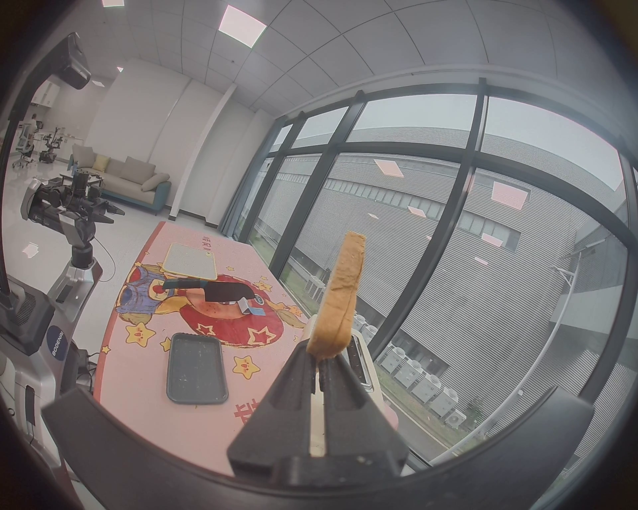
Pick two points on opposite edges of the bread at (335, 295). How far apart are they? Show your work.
True span ≈ 1.5 cm
Endpoints: (324, 292), (355, 302)
Span in the image = √((355 - 324)² + (302 - 292)²) = 33 px
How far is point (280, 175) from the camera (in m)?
2.775
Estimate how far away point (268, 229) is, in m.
2.565
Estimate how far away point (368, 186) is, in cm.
146.4
